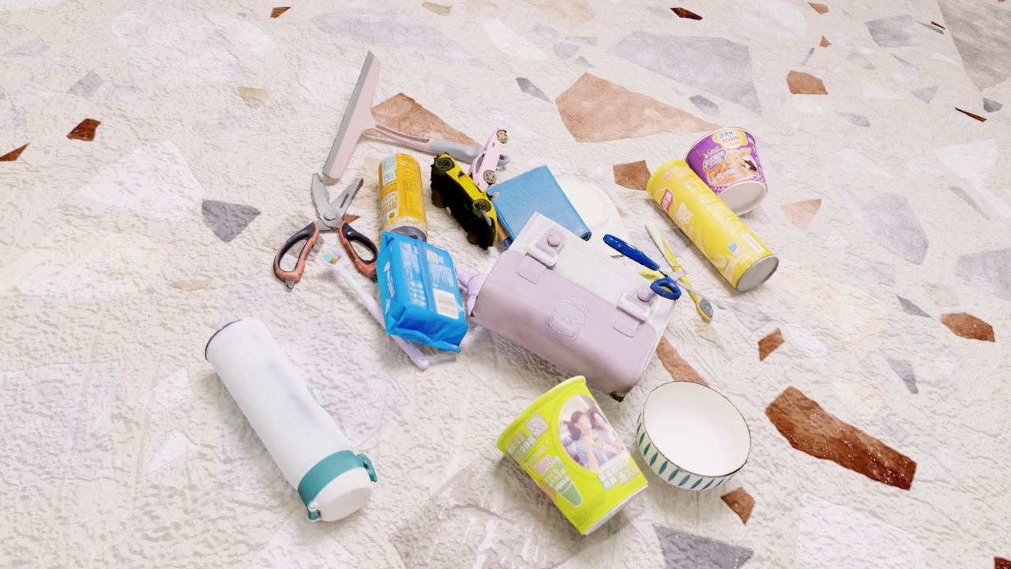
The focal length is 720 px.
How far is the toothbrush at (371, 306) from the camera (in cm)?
83.7
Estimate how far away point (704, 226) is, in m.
0.98
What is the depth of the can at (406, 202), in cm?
95.0
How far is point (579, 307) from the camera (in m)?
0.77
